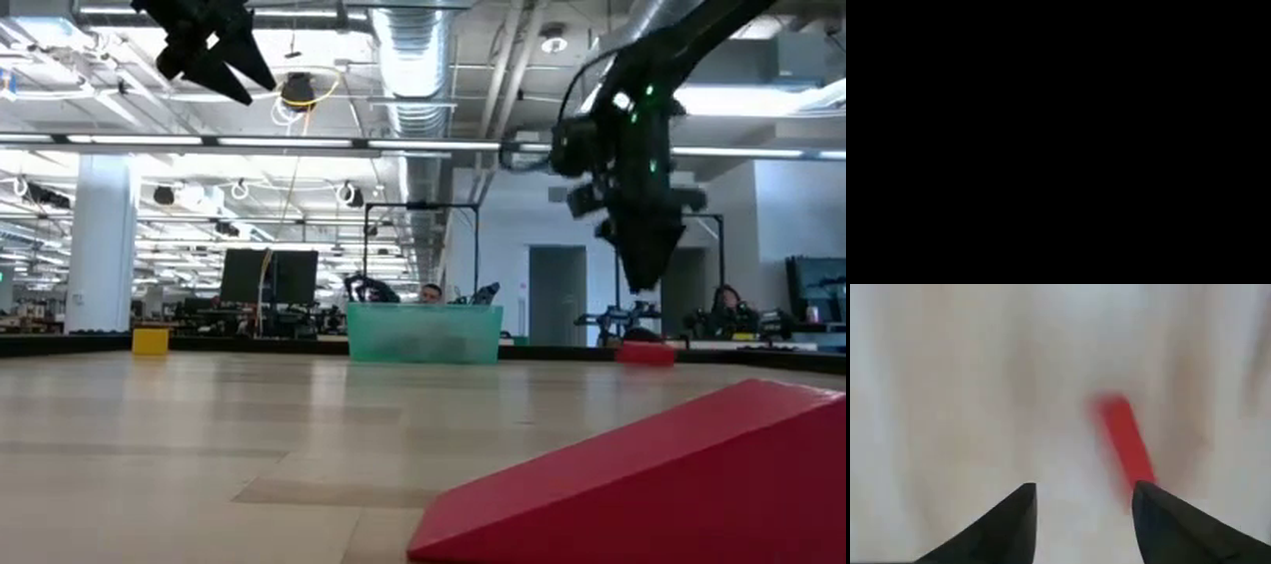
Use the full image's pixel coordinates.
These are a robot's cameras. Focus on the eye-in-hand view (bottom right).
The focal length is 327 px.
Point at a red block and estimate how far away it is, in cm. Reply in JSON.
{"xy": [1124, 449], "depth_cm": 20.1}
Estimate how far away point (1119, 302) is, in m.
0.17
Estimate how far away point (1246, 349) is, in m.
0.18
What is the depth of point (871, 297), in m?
0.16
